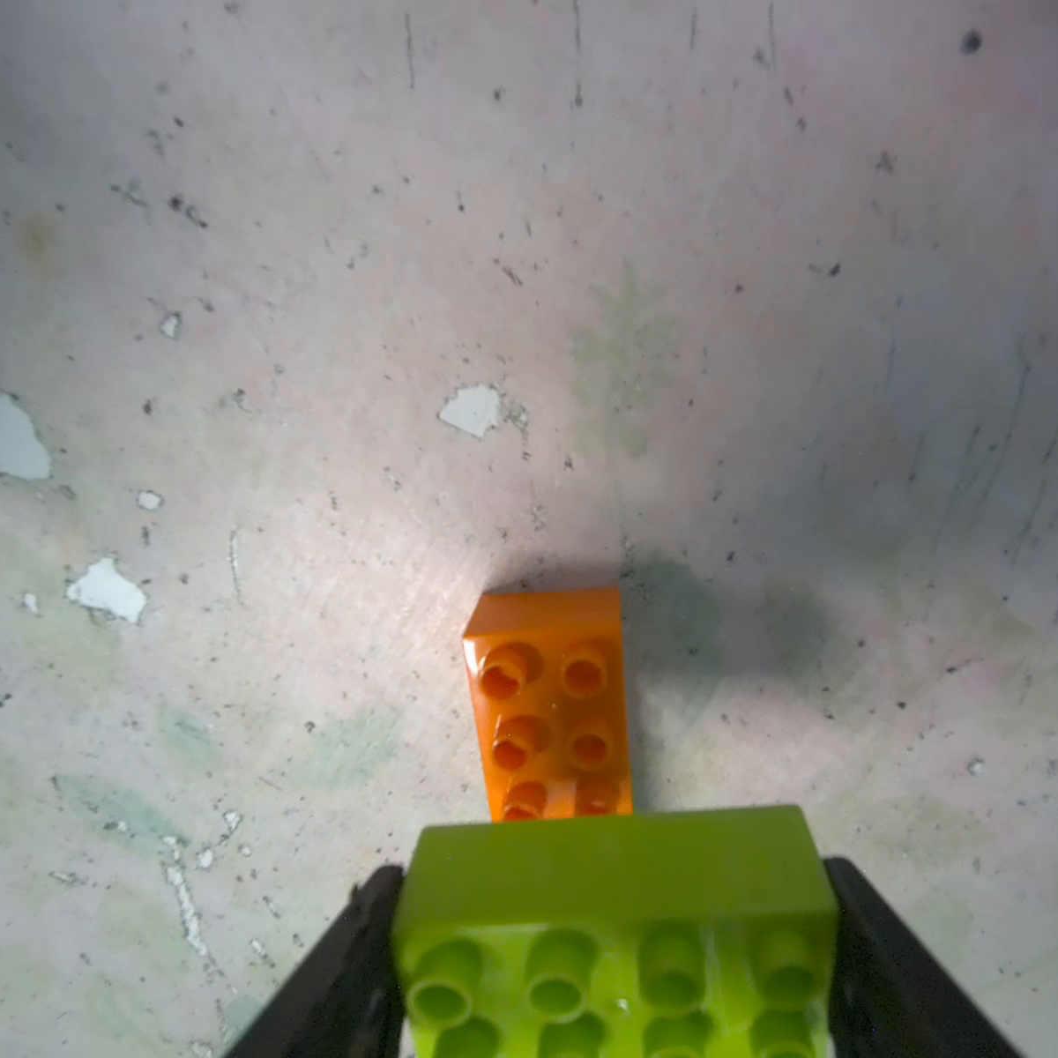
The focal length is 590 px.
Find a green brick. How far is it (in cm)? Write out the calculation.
Pixel: (599, 935)
Endpoints: (392, 932), (835, 932)
Size in the image = 835 - 392 = 443 px
True size ≈ 5.4 cm
Distance = focal length · true size / size in the image = 590 · 5.4 / 443 = 7.2 cm
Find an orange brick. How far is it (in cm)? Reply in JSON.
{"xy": [540, 644], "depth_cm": 10.4}
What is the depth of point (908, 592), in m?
0.135
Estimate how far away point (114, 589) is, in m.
0.137
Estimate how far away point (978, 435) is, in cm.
12.4
